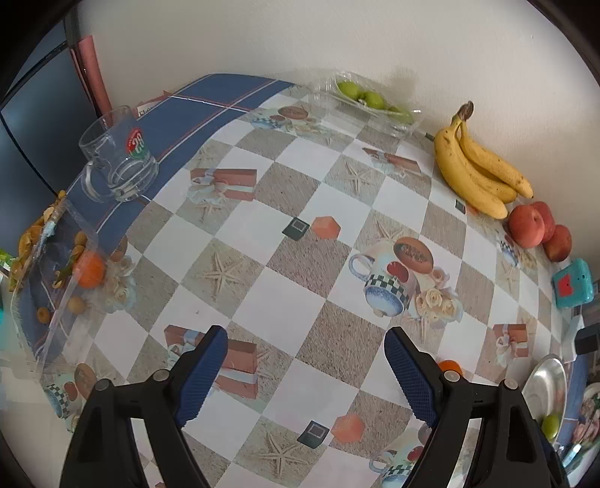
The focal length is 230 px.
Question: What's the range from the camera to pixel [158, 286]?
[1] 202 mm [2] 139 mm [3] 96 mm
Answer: 1

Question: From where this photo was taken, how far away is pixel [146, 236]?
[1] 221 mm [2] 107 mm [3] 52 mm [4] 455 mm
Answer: 1

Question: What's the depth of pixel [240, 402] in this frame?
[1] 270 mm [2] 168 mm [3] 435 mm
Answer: 2

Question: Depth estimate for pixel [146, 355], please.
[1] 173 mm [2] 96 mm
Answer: 1

